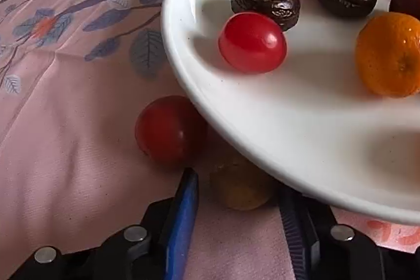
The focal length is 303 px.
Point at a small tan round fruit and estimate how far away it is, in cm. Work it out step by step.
Location: (240, 187)
Edge pixels: (216, 169), (265, 203)
Size in pixels = √((265 − 216)² + (203 − 169)²) = 60 px
True size ≈ 2.3 cm
Distance = focal length × true size / size in pixels = 303 × 2.3 / 60 = 11.6 cm
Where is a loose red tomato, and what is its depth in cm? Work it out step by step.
Location: (169, 131)
Edge pixels: (148, 104), (193, 160)
Size in pixels = √((193 − 148)² + (160 − 104)²) = 72 px
True size ≈ 3.0 cm
Distance = focal length × true size / size in pixels = 303 × 3.0 / 72 = 12.6 cm
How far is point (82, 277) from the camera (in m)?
0.063
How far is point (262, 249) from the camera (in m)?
0.110
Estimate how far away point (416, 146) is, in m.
0.123
